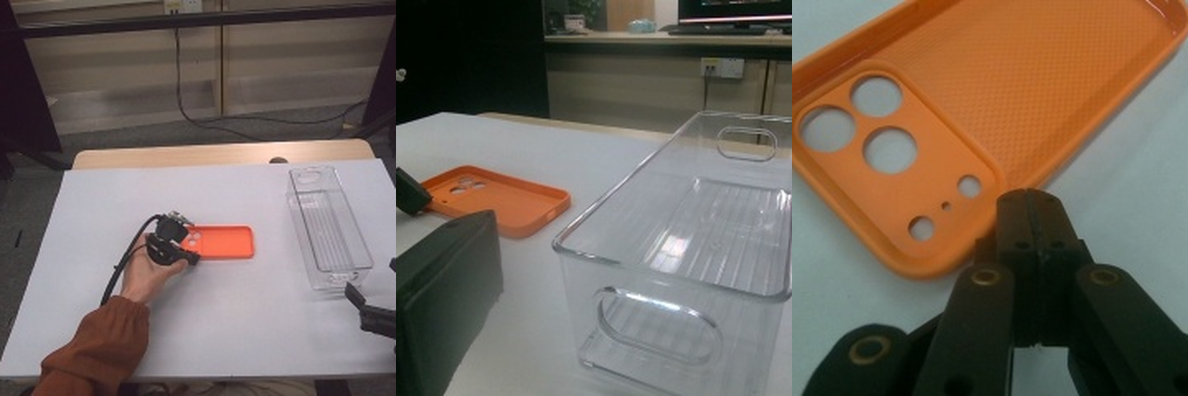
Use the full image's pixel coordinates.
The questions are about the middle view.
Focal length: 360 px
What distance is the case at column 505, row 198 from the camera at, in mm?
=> 372 mm.
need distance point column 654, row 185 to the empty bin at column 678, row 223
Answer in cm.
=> 6.2 cm.
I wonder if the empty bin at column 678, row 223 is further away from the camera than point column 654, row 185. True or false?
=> True.
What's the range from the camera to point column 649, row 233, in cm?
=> 26.9 cm.
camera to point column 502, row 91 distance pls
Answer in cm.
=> 156.0 cm.
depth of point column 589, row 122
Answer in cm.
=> 186.6 cm.
